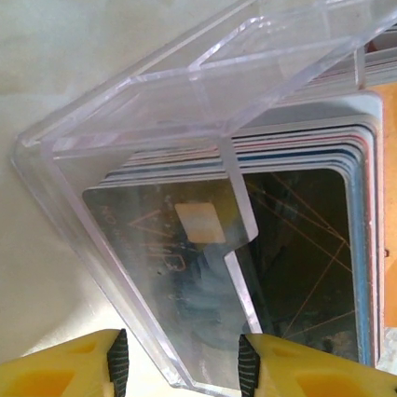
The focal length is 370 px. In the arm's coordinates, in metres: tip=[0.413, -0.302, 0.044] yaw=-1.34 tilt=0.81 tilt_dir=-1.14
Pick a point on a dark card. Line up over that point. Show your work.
Dark card: pixel (300, 258)
Going straight down, the gripper lands at: (140, 320)
Offset right in the picture ≈ 0.010 m
Offset up in the picture ≈ 0.029 m
Picture right, in the arm's axes = (cos(yaw), sin(yaw)) = (cos(-1.34), sin(-1.34)) = (0.229, -0.973)
Picture up, in the arm's axes = (-sin(yaw), cos(yaw)) = (0.973, 0.229)
Move = offset right × picture right + offset up × picture up = 0.010 × (0.229, -0.973) + 0.029 × (0.973, 0.229) = (0.031, -0.003) m
New position = tip + move = (0.413, -0.302) + (0.031, -0.003) = (0.444, -0.305) m
Distance to move = √(0.031² + (-0.003)²) = 0.031 m
Lined up before the move (within 0.02 m)? 0.031 ≥ 0.02, so no
